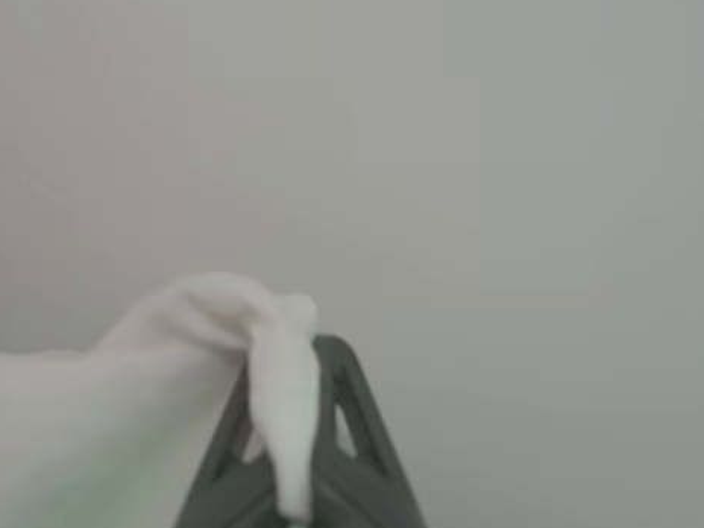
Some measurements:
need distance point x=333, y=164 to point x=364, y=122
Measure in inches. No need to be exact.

1 inch.

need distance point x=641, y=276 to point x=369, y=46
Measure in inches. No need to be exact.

6 inches.

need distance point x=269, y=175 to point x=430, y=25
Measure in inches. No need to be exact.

4 inches.

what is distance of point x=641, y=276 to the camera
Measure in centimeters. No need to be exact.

35 centimeters.

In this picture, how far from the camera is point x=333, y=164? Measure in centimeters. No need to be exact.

32 centimeters.

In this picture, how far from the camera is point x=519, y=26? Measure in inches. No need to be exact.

11 inches.

